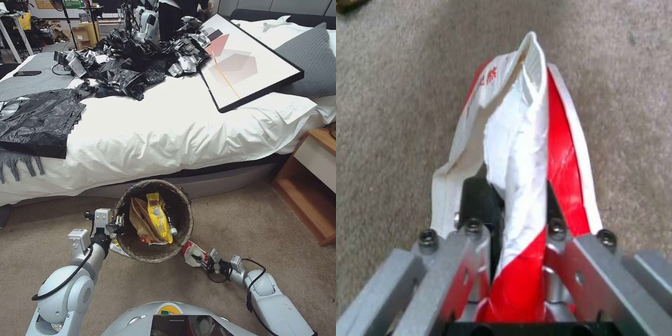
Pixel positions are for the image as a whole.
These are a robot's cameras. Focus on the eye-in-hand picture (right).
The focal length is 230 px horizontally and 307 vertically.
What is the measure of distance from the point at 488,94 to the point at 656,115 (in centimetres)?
11.3

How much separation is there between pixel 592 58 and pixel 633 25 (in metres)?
0.045

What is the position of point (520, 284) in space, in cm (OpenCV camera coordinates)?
(0.7, 3.6, 9.6)

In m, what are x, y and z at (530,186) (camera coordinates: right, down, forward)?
(0.012, 0.006, 0.102)

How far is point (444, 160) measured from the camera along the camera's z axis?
0.151m

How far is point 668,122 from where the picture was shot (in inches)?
6.22

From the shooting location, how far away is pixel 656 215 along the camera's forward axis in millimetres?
135

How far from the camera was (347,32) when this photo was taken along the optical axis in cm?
21.2

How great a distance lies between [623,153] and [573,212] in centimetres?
5.0

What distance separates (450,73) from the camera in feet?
0.602

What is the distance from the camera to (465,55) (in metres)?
0.191

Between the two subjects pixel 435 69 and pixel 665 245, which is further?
pixel 435 69

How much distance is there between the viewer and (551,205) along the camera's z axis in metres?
0.111

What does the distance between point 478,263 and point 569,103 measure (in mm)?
103

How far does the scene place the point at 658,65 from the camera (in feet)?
0.581

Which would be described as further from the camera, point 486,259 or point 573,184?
point 573,184

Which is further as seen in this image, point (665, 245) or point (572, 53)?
point (572, 53)
